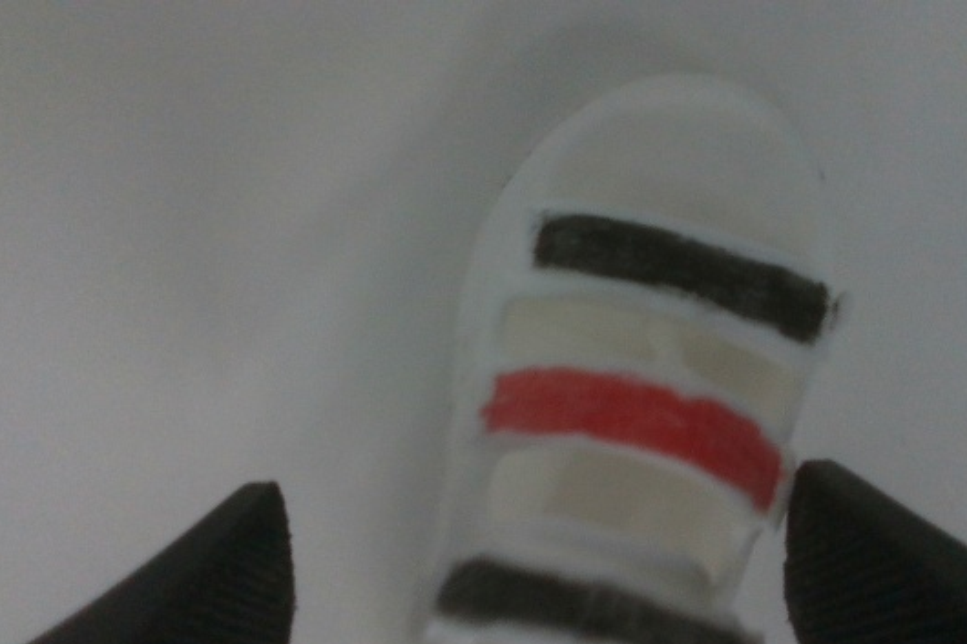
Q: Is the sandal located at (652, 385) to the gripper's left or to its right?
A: right
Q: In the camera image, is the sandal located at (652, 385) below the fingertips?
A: no
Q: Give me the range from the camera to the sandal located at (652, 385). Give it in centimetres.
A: 9.5
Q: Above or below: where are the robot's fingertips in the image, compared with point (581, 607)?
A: above
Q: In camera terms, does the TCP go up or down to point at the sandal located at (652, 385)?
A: up
